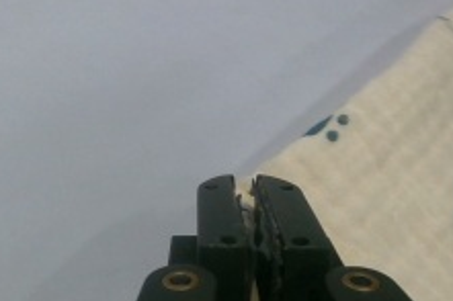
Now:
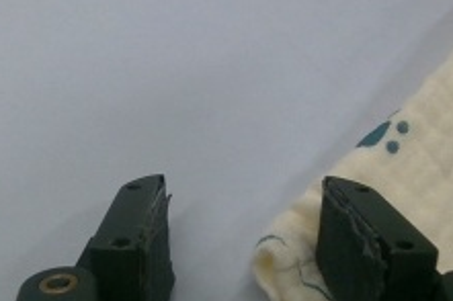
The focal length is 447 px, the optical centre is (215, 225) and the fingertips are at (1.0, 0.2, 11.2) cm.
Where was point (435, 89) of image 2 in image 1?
[377, 88]
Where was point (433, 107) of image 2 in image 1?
[374, 104]
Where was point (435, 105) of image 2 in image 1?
[376, 102]
